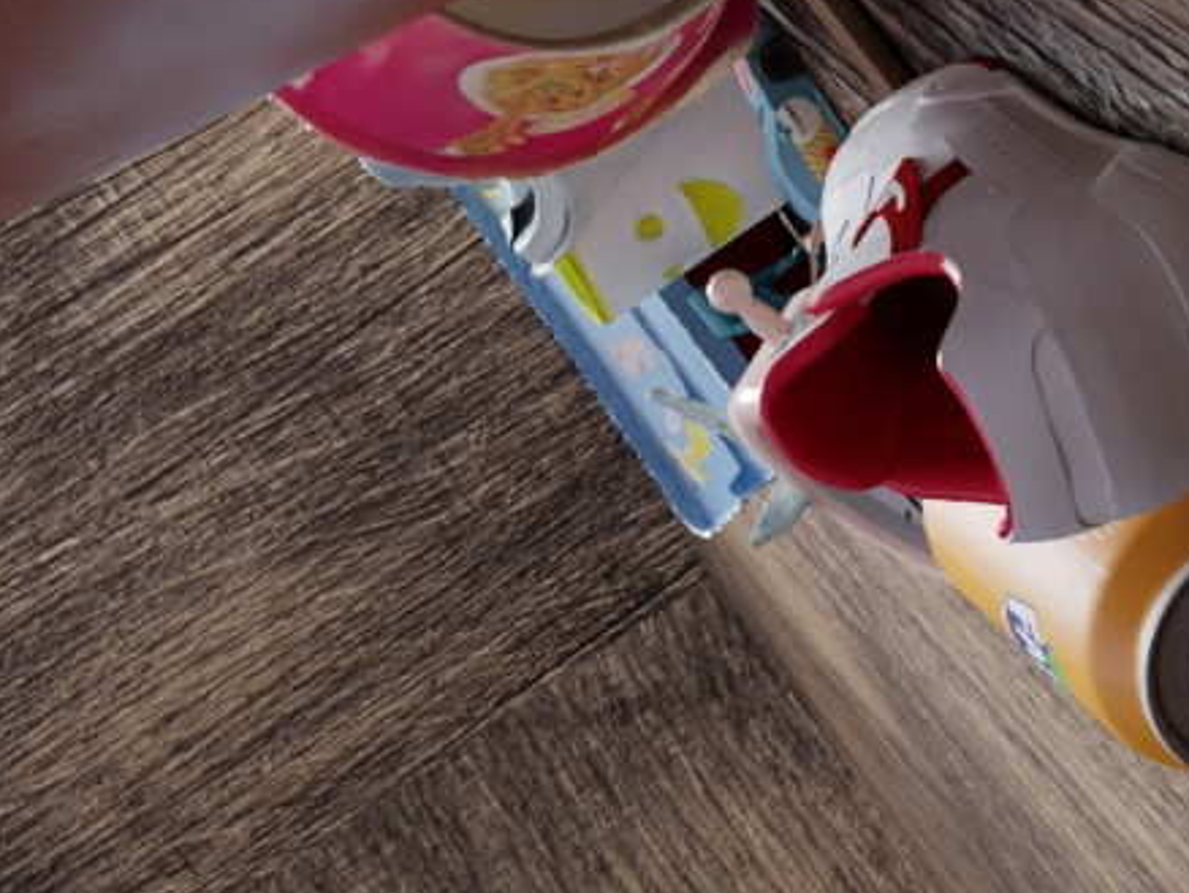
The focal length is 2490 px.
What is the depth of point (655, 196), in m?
0.97
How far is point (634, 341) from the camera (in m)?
1.09
